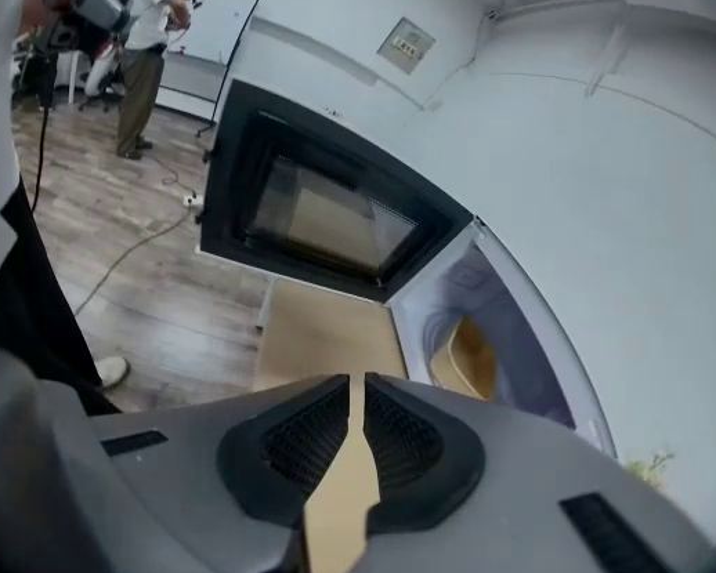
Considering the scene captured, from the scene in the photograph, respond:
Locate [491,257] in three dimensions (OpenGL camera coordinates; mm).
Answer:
(186, 38, -261)

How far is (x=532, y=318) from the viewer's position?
0.198 meters

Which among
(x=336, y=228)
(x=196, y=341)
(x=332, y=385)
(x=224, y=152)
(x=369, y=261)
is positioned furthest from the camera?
(x=196, y=341)

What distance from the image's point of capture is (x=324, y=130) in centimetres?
17.3

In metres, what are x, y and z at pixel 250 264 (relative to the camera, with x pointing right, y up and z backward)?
(-0.162, 0.032, -0.296)

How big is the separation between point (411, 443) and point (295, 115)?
0.832ft

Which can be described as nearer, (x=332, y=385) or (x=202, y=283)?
(x=332, y=385)

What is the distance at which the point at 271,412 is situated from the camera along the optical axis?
0.217ft

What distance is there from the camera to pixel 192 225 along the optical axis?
1.068 m

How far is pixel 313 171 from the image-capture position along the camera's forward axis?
0.214 m

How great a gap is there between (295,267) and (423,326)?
0.834 feet

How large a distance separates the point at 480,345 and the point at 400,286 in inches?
8.26

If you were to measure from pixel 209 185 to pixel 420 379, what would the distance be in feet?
1.309

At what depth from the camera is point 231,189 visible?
0.206 meters

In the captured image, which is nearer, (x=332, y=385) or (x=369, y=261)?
(x=332, y=385)

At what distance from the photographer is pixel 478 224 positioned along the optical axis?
27.8cm

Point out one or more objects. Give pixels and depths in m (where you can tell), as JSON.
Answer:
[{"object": "dark door", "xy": [317, 216], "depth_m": 0.265}, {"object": "distant person", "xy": [143, 42]}, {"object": "container", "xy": [467, 356], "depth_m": 0.382}]

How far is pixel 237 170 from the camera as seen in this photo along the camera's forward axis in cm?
19.1
